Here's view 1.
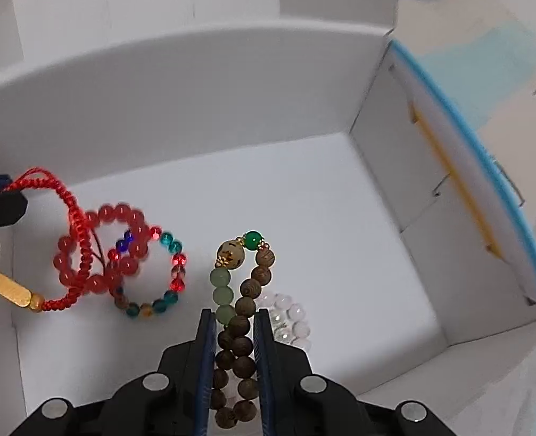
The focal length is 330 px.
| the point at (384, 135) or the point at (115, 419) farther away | point at (384, 135) |
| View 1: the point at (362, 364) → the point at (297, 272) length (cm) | 8 |
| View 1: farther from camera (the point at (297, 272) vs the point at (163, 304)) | point at (297, 272) |
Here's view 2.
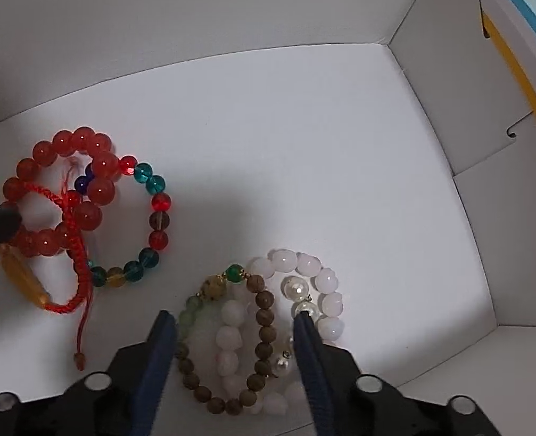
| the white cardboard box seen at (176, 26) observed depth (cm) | 16 |
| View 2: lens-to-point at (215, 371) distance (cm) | 14 |
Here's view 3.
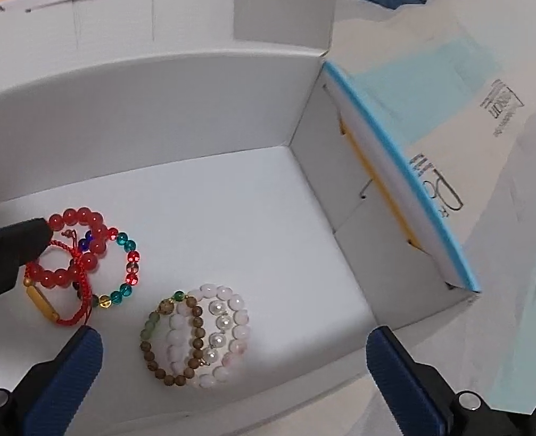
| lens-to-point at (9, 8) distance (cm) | 25 |
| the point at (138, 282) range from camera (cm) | 24 |
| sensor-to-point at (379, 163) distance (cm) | 24 |
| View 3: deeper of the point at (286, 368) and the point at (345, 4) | point at (345, 4) |
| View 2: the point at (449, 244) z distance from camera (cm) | 18 |
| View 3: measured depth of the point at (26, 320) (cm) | 19 |
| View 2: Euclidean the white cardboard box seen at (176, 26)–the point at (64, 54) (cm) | 6 |
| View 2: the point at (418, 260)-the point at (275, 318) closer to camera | point at (275, 318) |
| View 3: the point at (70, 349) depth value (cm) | 8 |
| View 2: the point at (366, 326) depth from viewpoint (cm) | 16 |
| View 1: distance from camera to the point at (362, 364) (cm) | 21 |
